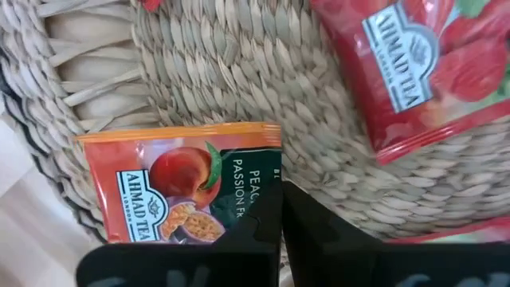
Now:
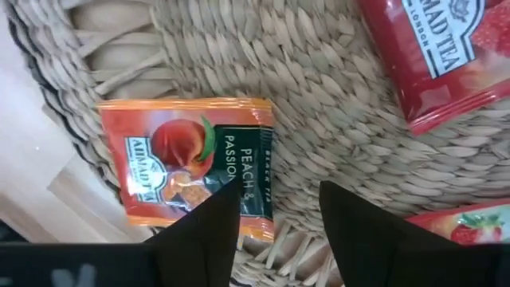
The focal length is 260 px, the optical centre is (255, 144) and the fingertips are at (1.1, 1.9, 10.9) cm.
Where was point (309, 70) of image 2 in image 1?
[284, 97]
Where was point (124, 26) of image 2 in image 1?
[102, 40]
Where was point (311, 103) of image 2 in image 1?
[285, 128]
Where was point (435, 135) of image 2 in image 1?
[398, 165]
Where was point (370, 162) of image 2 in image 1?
[340, 188]
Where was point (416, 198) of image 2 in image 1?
[382, 226]
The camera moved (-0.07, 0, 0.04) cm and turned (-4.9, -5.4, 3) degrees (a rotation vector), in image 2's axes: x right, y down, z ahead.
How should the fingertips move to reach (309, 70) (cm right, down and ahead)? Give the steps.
Match in image 1: (284, 97)
Lens distortion: small
With the camera's turn undone = (284, 97) rotated by (4.9, 5.4, -3) degrees = (307, 71)
Parallax in x = 307 - 309 = -2 px, too small to triangulate
Depth by eye ≈ 9.4 cm
Right of the camera = (x - centre x) × depth / focal length = (309 - 255) × 9.4 / 260 = 2.0 cm
Down from the camera = (y - centre y) × depth / focal length = (70 - 144) × 9.4 / 260 = -2.7 cm
From the fingertips = (right, down, depth) - fingertips = (2.0, -2.7, 9.4) - (1.1, 1.9, 10.9) = (0.9, -4.6, -1.5) cm
Between the fingers? no
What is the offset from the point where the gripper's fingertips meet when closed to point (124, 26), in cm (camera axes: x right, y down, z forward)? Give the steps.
Match in image 1: (102, 40)
Lens distortion: small
With the camera's turn undone = (102, 40) rotated by (4.9, 5.4, -3) degrees = (123, 27)
Parallax in x = 123 - 124 = -1 px, too small to triangulate
Depth by eye ≈ 10.1 cm
Right of the camera = (x - centre x) × depth / focal length = (124 - 255) × 10.1 / 260 = -5.1 cm
Down from the camera = (y - centre y) × depth / focal length = (26 - 144) × 10.1 / 260 = -4.6 cm
From the fingertips = (right, down, depth) - fingertips = (-5.1, -4.6, 10.1) - (1.1, 1.9, 10.9) = (-6.2, -6.5, -0.8) cm
Between the fingers? no
